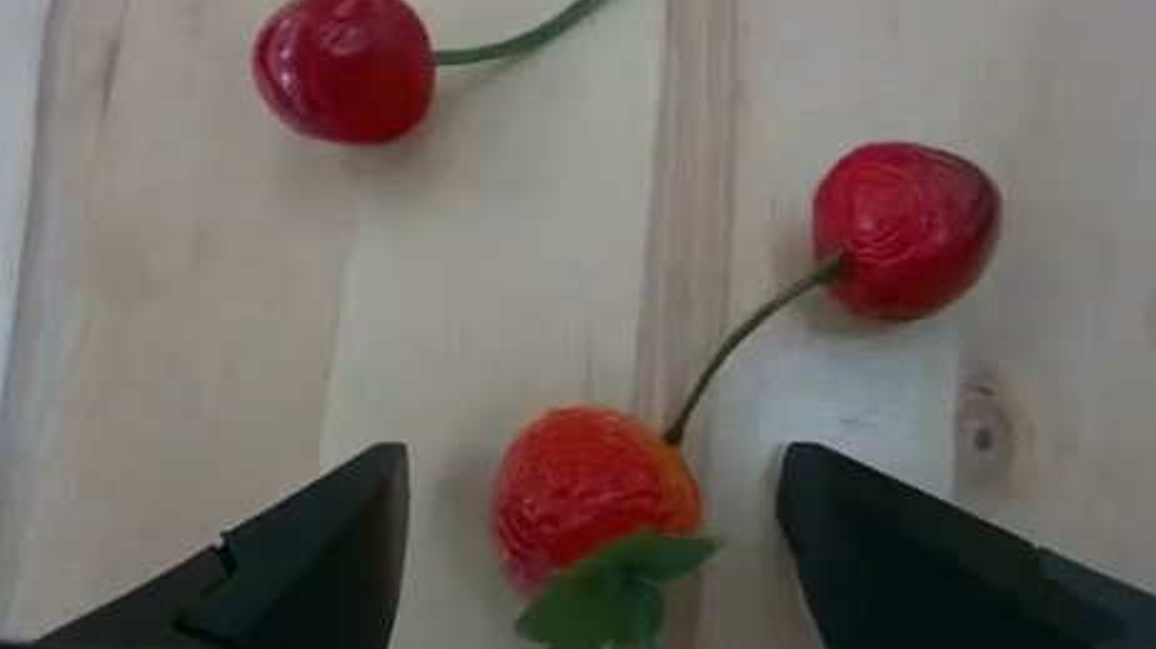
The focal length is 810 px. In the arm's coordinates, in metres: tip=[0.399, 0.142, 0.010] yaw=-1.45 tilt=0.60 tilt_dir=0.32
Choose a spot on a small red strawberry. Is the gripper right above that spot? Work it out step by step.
Small red strawberry: at (585, 507)
Where the gripper would land: (600, 478)
Error right in the picture ≈ -0.001 m
Error up in the picture ≈ -0.004 m
Picture right, in the arm's axes = (cos(yaw), sin(yaw)) = (cos(-1.45), sin(-1.45)) = (0.121, -0.993)
Picture up, in the arm's axes = (-sin(yaw), cos(yaw)) = (0.993, 0.121)
Move = error right * picture right + error up * picture up = -0.001 * (0.121, -0.993) + (-0.004) * (0.993, 0.121) = (-0.004, 0.001) m
Goal = tip + move = (0.399, 0.142) + (-0.004, 0.001) = (0.395, 0.143) m
Distance to move = sqrt((-0.004)^2 + 0.001^2) = 0.004 m
Lined up (within 0.02 m)? 0.004 < 0.02, so yes
